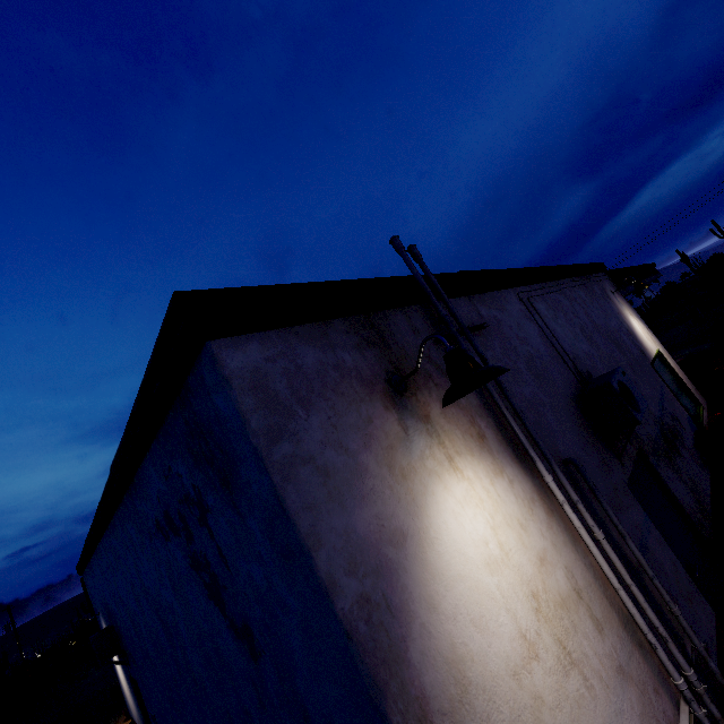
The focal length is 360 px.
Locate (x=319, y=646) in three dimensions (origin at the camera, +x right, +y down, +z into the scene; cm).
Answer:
(-21, 138, 175)

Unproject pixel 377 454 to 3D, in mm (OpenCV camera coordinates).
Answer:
(91, 551, 2164)

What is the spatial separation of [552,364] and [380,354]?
2821mm

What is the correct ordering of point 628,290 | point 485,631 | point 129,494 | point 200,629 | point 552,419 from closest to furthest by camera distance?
point 485,631, point 200,629, point 552,419, point 129,494, point 628,290

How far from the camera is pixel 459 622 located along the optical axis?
6.31ft

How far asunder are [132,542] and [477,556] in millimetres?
4227

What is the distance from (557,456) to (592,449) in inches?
32.3

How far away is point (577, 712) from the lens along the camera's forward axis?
2.08 meters

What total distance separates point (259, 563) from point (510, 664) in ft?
4.86

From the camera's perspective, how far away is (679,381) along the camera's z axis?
843 cm

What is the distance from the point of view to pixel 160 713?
594 cm

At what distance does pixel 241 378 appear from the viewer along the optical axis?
1893 millimetres

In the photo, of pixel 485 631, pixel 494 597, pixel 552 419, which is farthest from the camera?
pixel 552 419

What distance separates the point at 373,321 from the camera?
2.78 m

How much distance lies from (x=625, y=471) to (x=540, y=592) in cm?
251

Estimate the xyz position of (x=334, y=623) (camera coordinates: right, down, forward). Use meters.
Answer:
(-0.12, 1.17, 1.61)

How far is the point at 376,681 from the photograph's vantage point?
1.55 m

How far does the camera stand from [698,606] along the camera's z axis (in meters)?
3.52

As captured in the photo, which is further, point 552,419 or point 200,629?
point 552,419

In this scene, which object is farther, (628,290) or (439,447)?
(628,290)

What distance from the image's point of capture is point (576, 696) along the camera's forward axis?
6.98ft

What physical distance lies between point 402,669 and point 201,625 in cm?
229

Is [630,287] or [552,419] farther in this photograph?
[630,287]
